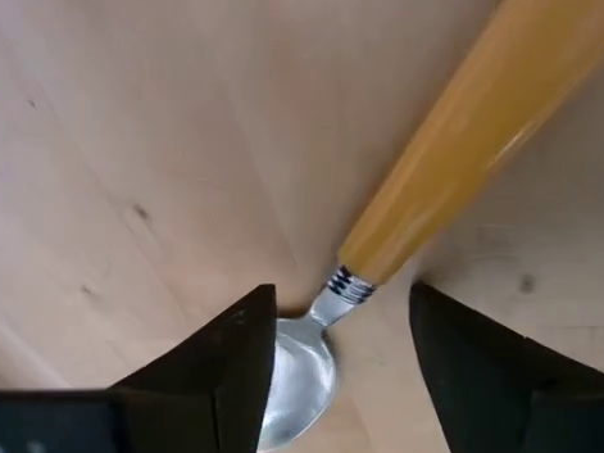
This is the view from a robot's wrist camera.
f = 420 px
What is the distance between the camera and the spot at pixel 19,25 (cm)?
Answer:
9.2 cm.
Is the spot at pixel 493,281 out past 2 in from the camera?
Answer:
Yes.
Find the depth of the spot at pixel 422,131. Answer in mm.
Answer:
76 mm.
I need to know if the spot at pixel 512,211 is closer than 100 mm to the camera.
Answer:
Yes.
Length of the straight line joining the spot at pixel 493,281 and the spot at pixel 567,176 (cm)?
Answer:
2.9 cm.
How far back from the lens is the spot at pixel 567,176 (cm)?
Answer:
7.6 cm.
